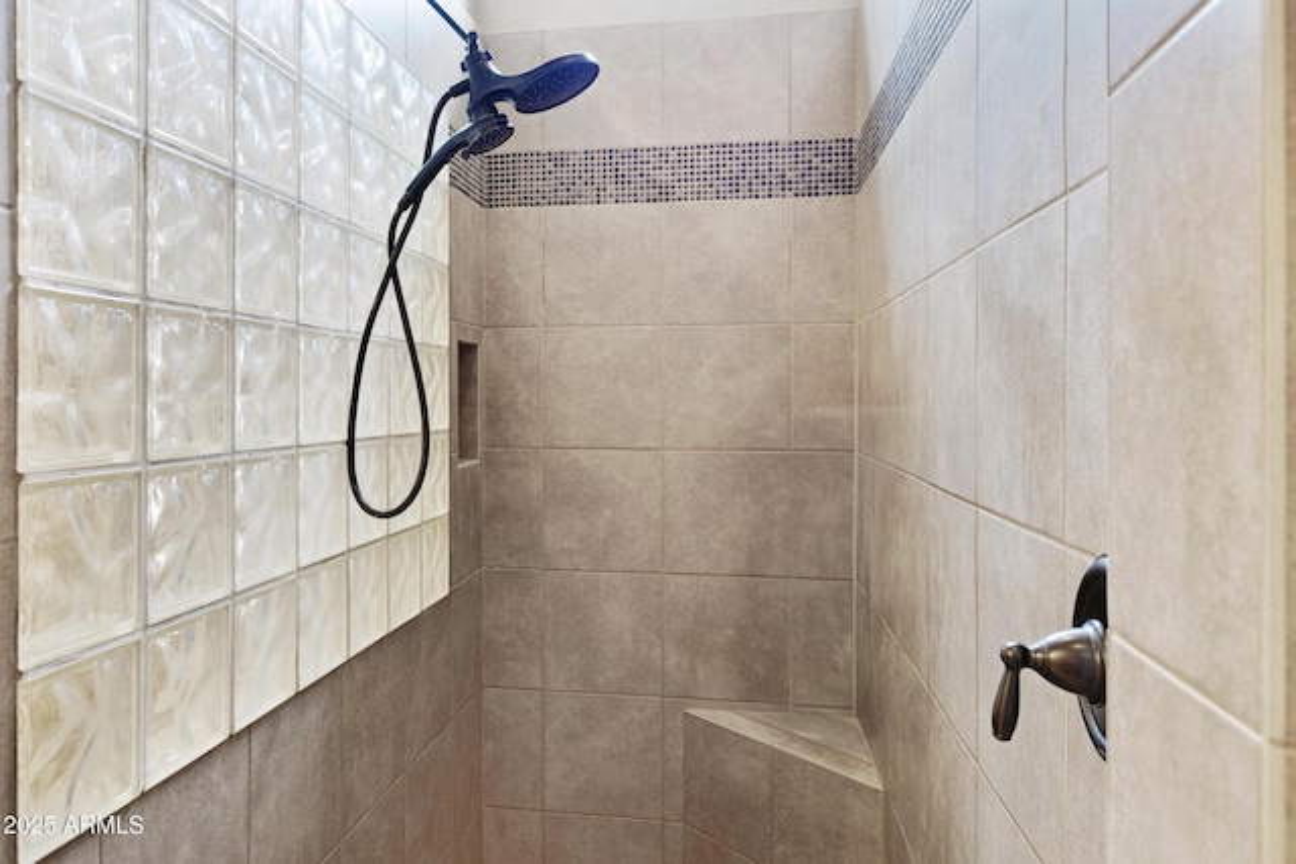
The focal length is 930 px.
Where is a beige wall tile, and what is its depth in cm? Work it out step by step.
Location: (1090, 371)
Edges: (1090, 549), (1094, 181)
Size in pixels = sqrt((1094 - 1090)**2 + (549 - 181)**2) = 368 px
Physical size ~ 29.8 cm
Distance = focal length * physical size / size in pixels = 930 * 29.8 / 368 = 75.3 cm
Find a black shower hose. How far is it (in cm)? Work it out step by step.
Location: (412, 347)
Edges: (375, 516), (452, 88)
Size in pixels = sqrt((452 - 375)**2 + (516 - 88)**2) = 435 px
Physical size ~ 67.9 cm
Distance = focal length * physical size / size in pixels = 930 * 67.9 / 435 = 145.2 cm
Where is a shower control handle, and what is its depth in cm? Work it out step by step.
Location: (1051, 666)
Edges: (991, 719), (1104, 634)
Size in pixels = sqrt((1104 - 991)**2 + (719 - 634)**2) = 141 px
Physical size ~ 10.0 cm
Distance = focal length * physical size / size in pixels = 930 * 10.0 / 141 = 66.0 cm
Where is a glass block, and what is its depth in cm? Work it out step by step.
Location: (77, 199)
Edges: (25, 88), (104, 288)
Size in pixels = sqrt((104 - 25)**2 + (288 - 88)**2) = 215 px
Physical size ~ 20.3 cm
Distance = focal length * physical size / size in pixels = 930 * 20.3 / 215 = 87.8 cm
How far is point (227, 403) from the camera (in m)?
1.089
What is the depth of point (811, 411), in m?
1.970
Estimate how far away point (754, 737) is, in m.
1.849
